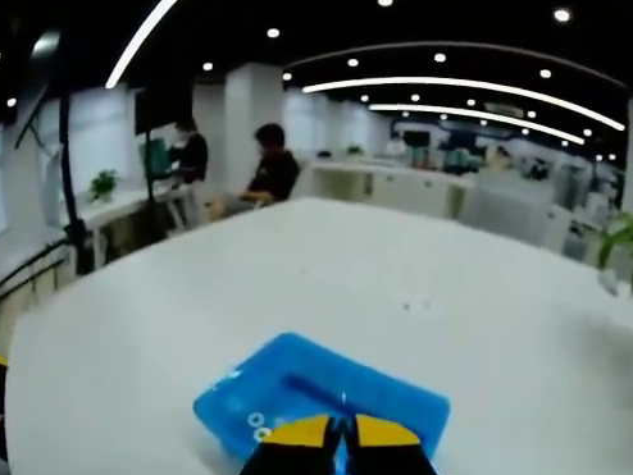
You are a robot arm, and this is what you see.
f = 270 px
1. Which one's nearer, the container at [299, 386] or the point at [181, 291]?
Of the container at [299, 386] and the point at [181, 291], the one in front from the camera's view is the container at [299, 386].
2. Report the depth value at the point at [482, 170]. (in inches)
The point at [482, 170] lies at roughly 46.3 inches from the camera.
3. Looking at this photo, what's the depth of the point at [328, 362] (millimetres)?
The point at [328, 362] lies at roughly 223 millimetres from the camera.
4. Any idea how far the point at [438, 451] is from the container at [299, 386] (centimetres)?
Taking depth into account, the point at [438, 451] and the container at [299, 386] are 15.0 centimetres apart.
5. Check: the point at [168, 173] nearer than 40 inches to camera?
No.
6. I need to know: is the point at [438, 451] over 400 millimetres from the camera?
No.
